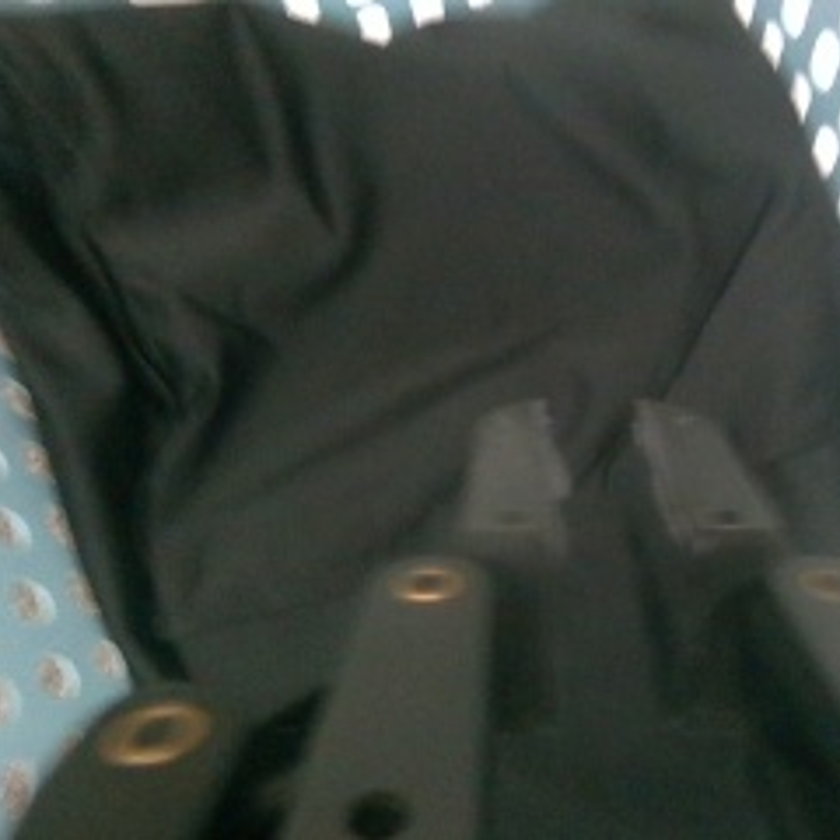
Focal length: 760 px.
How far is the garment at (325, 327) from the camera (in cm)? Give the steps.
Physical size: about 19.6 cm
Endpoints: (31, 383), (839, 231)
Apparent size = sqrt((839 - 31)^2 + (383 - 231)^2) = 822 px
Depth = focal length * physical size / apparent size = 760 * 19.6 / 822 = 18.1 cm
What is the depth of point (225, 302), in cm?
18.2
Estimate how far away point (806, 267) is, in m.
0.19
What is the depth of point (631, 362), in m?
0.19
